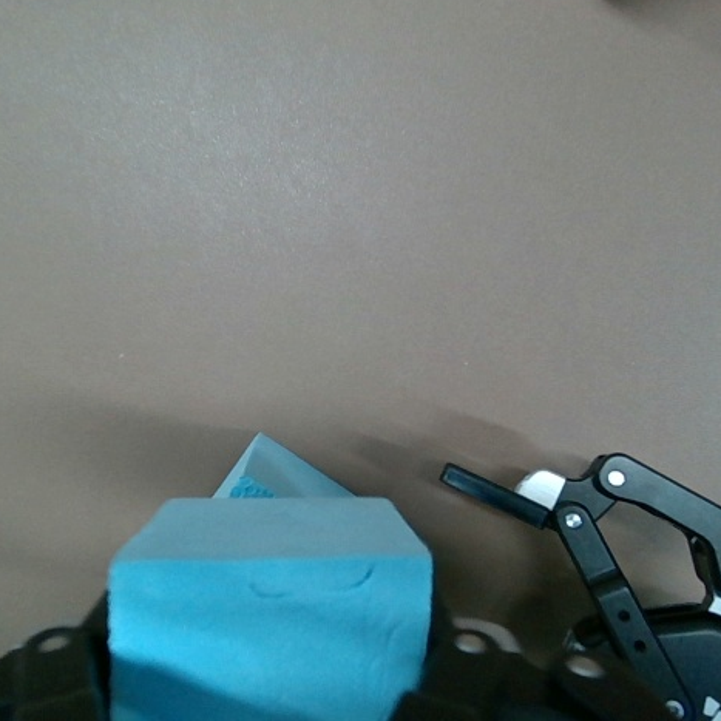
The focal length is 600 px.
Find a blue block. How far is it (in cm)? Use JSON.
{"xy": [277, 609], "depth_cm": 10.7}
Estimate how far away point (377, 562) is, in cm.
11.0
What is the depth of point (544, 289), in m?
0.236
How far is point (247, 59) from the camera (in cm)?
22.5
